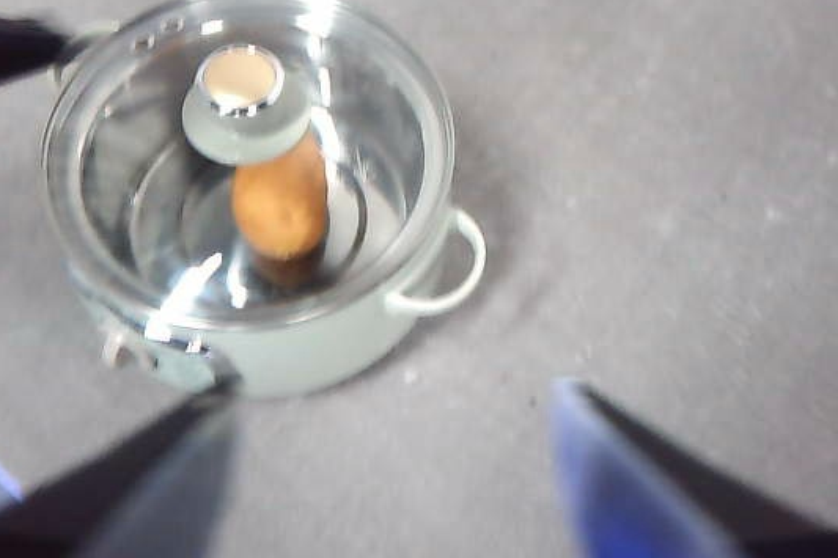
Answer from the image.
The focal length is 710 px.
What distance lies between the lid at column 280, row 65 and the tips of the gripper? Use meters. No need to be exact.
0.28 m
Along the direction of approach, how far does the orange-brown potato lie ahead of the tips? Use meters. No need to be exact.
0.31 m
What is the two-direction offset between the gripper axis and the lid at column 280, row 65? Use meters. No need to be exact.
Left 0.06 m, up 0.03 m
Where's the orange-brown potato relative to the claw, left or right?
Left
